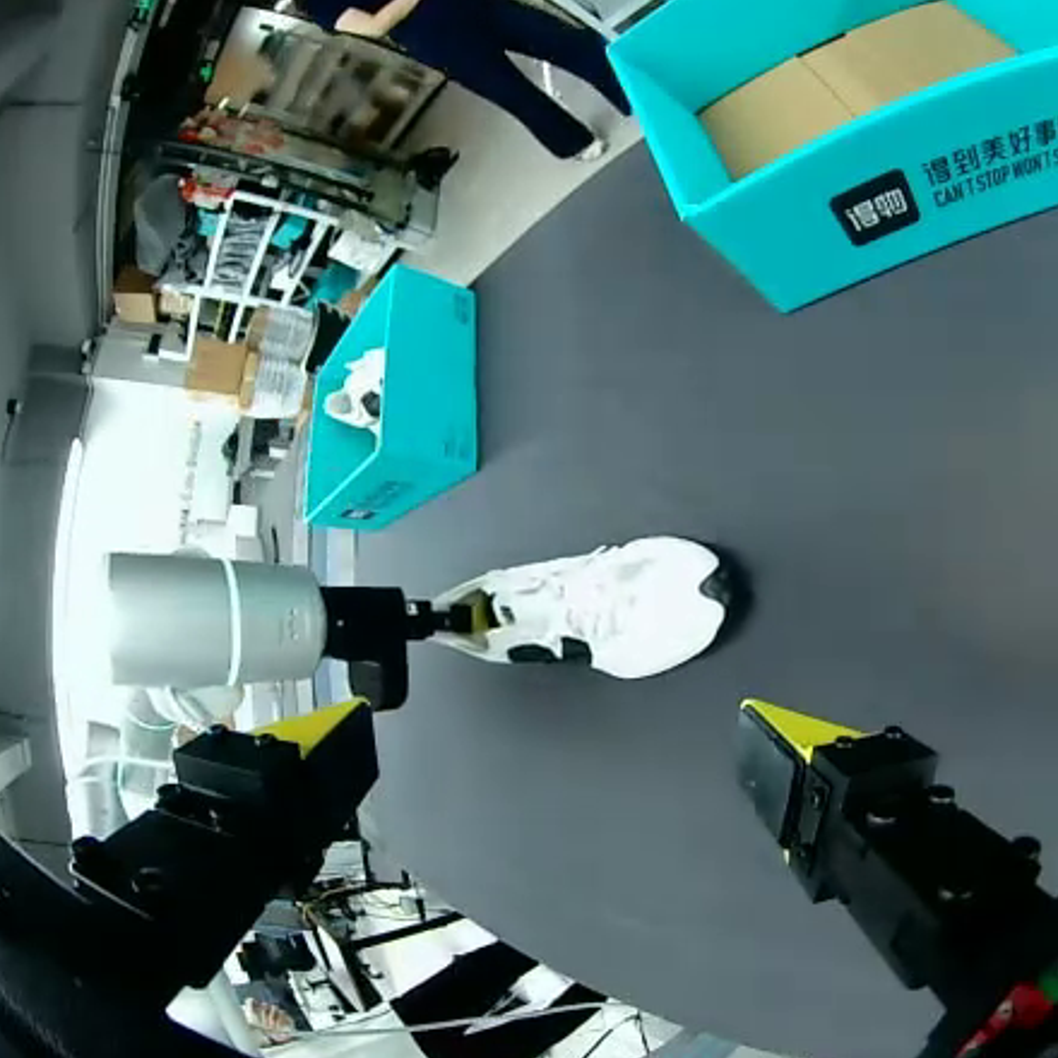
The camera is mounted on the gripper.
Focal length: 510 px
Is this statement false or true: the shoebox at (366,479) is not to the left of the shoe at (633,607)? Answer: False
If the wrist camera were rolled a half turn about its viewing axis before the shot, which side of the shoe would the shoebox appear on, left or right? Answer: Right
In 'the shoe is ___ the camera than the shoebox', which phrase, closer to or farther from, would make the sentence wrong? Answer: Farther from
